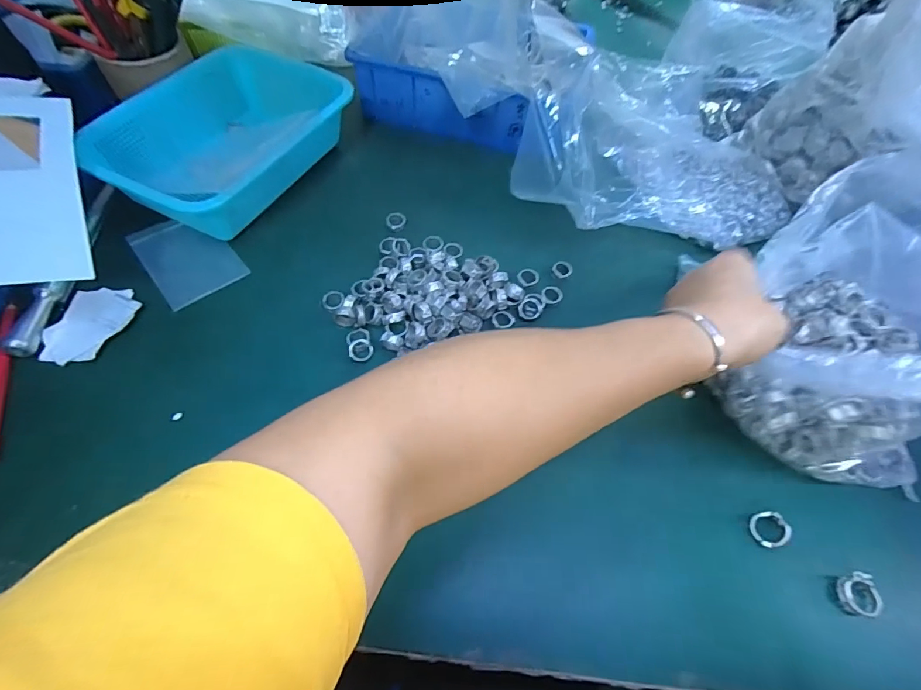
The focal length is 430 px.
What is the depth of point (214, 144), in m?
0.47
